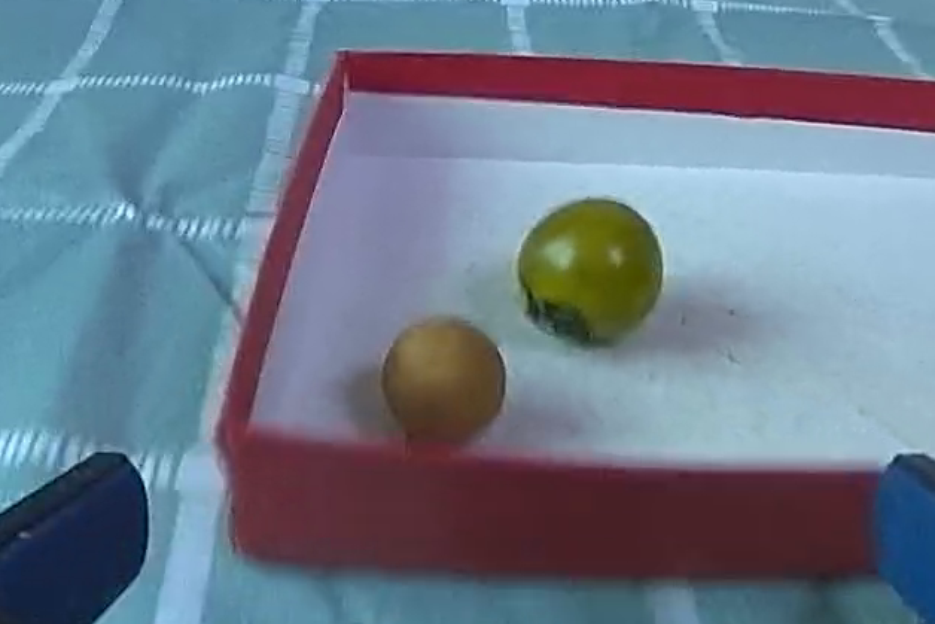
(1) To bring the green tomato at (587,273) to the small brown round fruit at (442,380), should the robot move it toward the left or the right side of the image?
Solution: Left.
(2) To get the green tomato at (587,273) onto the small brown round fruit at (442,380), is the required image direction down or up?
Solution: Down.
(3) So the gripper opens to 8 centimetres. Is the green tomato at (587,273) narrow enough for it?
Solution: Yes.
